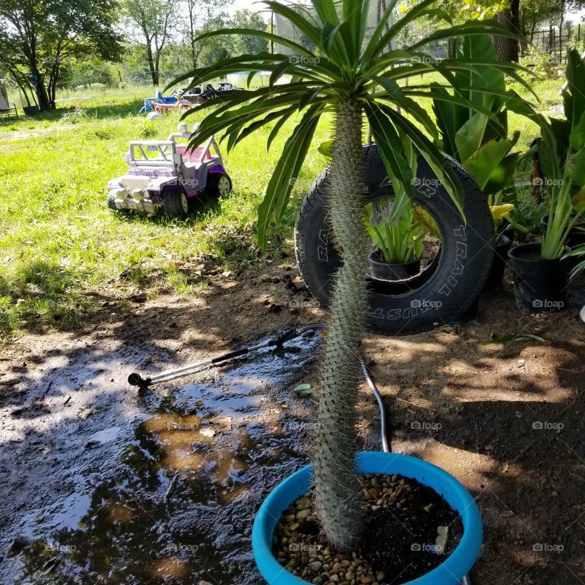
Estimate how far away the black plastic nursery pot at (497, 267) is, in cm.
376.6
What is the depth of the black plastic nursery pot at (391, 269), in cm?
389.3
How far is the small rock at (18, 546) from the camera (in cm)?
225.2
